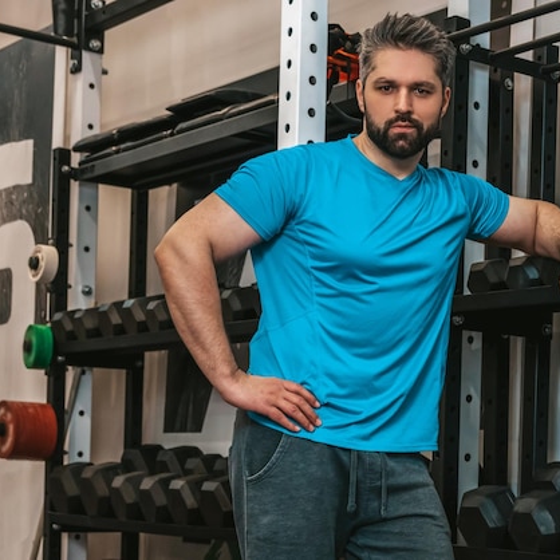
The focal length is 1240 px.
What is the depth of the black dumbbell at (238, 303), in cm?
306.8
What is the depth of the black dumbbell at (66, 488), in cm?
360.2
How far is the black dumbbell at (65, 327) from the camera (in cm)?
373.6
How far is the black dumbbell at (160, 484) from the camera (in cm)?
326.2
